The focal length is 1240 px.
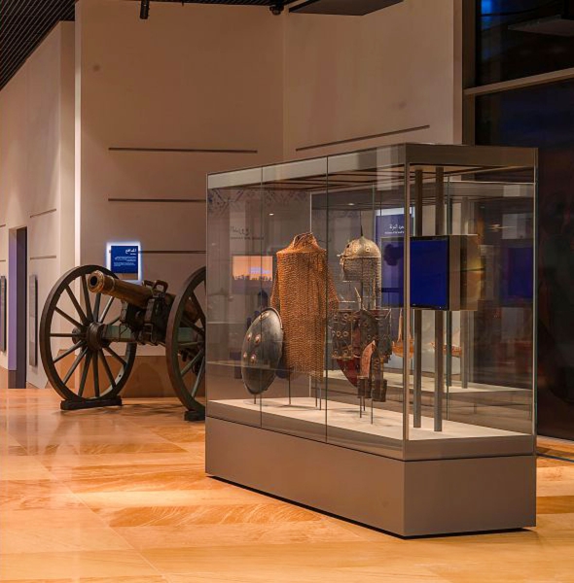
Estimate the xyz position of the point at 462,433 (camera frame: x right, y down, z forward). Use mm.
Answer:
(764, 620, 5398)

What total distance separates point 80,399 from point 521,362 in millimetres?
6009

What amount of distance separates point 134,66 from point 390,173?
23.3ft

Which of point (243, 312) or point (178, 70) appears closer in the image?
point (243, 312)

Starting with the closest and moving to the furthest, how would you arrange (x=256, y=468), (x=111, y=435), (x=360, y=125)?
1. (x=256, y=468)
2. (x=111, y=435)
3. (x=360, y=125)

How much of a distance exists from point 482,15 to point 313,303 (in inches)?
174

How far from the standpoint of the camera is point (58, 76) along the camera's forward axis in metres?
13.0

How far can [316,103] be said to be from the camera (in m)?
11.7

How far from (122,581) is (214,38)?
332 inches

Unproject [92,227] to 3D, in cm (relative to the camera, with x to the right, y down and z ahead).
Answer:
(-186, -61, 1191)

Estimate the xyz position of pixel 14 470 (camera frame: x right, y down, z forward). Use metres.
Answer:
(-1.58, 1.04, 7.19)

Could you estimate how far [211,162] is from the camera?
1214 cm

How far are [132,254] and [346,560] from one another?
744 cm

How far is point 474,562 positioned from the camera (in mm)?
4824

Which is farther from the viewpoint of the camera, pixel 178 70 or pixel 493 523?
pixel 178 70

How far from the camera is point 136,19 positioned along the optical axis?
39.2 ft

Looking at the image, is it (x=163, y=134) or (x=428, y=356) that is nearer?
(x=428, y=356)

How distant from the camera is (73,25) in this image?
12945 millimetres

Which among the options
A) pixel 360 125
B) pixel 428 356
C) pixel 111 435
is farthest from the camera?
pixel 360 125

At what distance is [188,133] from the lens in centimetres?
1212

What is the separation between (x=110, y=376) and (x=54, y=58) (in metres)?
4.07

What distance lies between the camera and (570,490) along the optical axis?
21.7ft

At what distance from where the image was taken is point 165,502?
20.1 ft
